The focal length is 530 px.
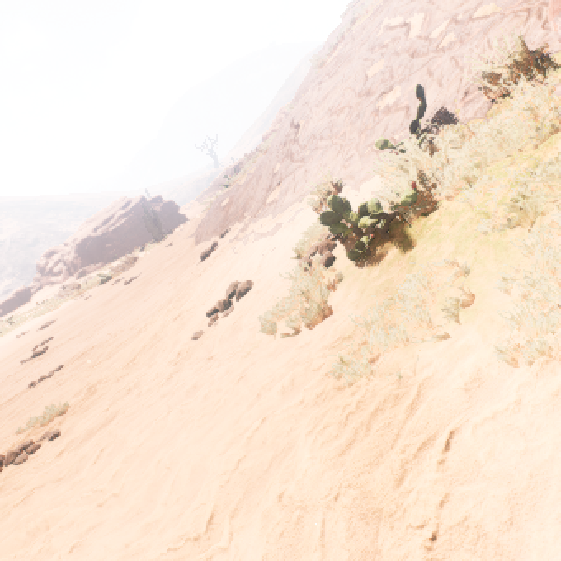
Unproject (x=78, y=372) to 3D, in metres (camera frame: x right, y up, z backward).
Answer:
(-3.01, -1.29, -8.28)

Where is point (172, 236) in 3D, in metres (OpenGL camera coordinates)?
(-4.24, 1.85, -20.89)

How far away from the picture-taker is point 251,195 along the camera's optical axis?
1315 centimetres

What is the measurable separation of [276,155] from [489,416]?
894cm

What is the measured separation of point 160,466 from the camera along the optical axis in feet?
12.2

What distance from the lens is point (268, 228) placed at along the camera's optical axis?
793cm

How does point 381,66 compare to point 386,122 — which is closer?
point 386,122

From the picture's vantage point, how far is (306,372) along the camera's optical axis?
3517mm

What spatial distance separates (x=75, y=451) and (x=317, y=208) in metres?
3.51

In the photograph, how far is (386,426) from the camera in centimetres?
255

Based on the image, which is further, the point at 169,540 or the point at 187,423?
the point at 187,423

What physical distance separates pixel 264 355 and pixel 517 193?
7.11 feet

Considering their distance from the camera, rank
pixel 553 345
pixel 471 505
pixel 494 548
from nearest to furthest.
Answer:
pixel 494 548 < pixel 471 505 < pixel 553 345

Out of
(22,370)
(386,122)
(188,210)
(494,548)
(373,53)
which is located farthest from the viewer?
(188,210)

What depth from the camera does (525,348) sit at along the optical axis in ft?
7.48

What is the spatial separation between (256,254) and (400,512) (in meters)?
5.37

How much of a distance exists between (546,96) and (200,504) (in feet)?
11.4

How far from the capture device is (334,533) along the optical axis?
224 centimetres

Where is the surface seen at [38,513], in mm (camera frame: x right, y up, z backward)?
(-1705, -1605, -4091)

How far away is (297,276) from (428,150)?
159 centimetres

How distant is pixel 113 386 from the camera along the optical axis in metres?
6.26

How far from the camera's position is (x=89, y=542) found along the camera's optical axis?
3.35m

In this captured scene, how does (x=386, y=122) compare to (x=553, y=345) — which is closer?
(x=553, y=345)
